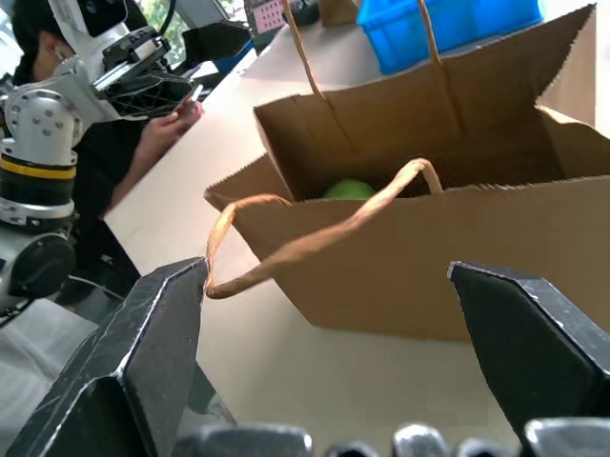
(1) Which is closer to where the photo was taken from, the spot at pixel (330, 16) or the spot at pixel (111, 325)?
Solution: The spot at pixel (111, 325)
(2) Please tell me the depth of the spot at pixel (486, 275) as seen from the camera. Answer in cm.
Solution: 8.7 cm
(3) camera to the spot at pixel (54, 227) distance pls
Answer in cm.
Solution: 34.9 cm
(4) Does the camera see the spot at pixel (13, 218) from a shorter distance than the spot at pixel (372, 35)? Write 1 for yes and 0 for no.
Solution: 1
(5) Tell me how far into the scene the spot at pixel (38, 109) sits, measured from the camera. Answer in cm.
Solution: 30.3 cm
